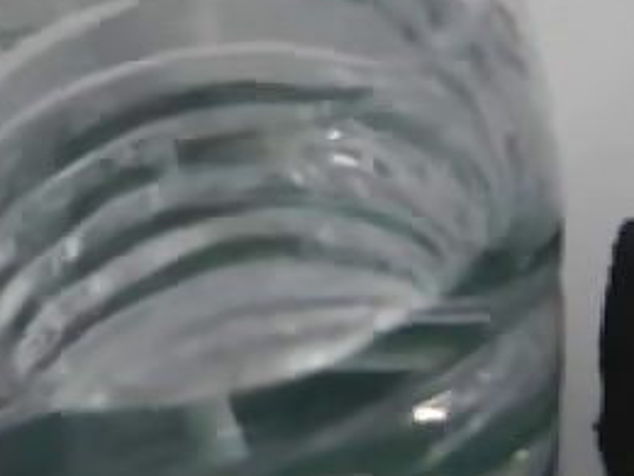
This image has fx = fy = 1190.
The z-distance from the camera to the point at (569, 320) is 224 mm.
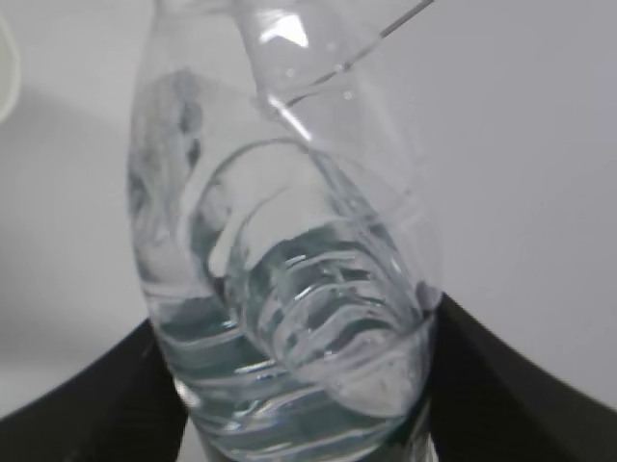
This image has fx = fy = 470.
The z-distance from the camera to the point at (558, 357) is 300 mm.
